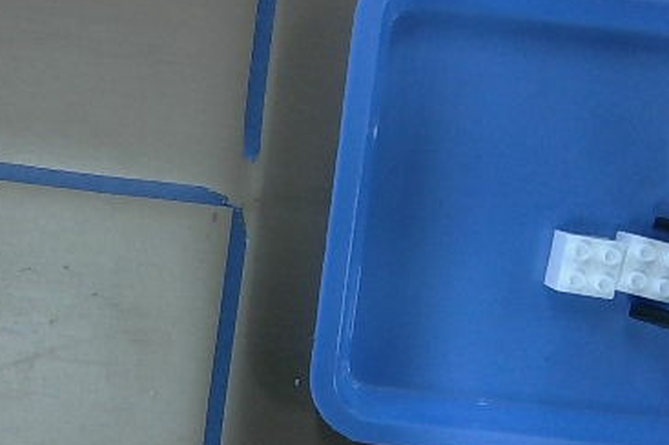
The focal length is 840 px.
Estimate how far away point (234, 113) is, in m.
0.480
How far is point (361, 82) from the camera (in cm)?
44.5
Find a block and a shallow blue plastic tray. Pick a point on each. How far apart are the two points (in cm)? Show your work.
Block: pixel (584, 263), depth ≈ 46.4 cm
Shallow blue plastic tray: pixel (527, 99), depth ≈ 47.4 cm
Gap in the image plane ≈ 9.6 cm
Depth gap = 47.4 - 46.4 = 1.0 cm
Total distance = sqrt(gap in the image plane^2 + depth gap^2) = sqrt(9.6^2 + 1.0^2) = 9.7 cm
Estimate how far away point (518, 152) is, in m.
0.478
